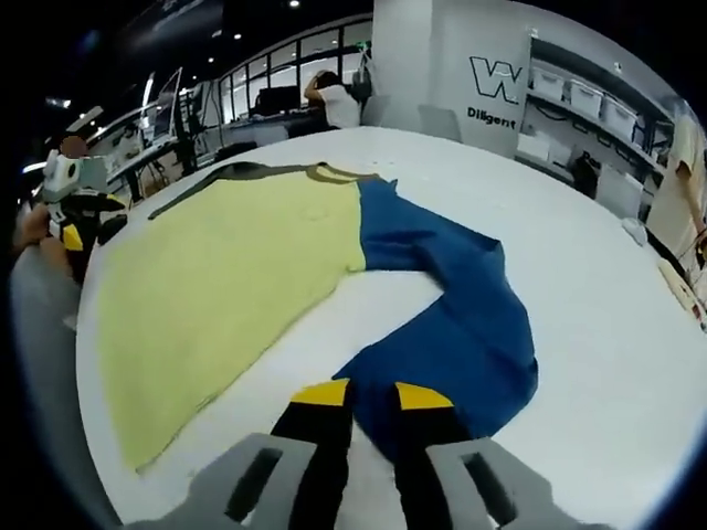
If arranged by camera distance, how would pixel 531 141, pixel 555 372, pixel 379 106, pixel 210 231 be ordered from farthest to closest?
pixel 379 106
pixel 531 141
pixel 210 231
pixel 555 372

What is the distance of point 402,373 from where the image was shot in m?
0.124

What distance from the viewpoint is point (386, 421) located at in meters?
0.103

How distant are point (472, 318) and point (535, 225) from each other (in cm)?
24.9

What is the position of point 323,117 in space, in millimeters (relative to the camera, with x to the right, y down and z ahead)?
(-390, -1423, 1700)

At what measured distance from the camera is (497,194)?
35.6 centimetres

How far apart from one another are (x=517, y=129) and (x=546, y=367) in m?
1.904

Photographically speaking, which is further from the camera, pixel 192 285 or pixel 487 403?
pixel 192 285

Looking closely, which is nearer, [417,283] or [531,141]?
[417,283]

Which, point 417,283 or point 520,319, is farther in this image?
point 417,283

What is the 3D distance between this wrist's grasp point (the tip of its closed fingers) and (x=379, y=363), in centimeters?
0.6

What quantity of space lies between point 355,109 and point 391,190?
191.7 cm

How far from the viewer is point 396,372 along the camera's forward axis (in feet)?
0.408

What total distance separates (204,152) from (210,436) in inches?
187.85

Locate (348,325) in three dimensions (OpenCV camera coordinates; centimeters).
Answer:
(-1.2, 3.2, 15.3)

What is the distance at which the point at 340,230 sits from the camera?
0.227 metres

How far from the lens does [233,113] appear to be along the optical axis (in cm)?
404.7

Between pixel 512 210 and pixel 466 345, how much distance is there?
284mm

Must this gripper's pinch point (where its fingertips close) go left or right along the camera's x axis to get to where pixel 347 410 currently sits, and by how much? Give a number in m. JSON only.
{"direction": "left", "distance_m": 0.019}

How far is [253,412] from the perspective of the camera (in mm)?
104

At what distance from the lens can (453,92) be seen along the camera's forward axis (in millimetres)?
1719

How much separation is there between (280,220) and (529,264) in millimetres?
284

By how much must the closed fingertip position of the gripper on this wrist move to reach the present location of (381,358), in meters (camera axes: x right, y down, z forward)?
(-0.003, -0.007, 0.005)

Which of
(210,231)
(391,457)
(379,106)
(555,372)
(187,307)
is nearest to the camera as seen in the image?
(391,457)

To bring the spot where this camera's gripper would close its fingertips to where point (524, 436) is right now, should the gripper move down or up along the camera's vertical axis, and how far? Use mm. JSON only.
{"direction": "down", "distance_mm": 40}

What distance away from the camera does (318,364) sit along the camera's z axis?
5.15 inches

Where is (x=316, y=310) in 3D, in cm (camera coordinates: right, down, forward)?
(-3.5, 2.4, 16.0)
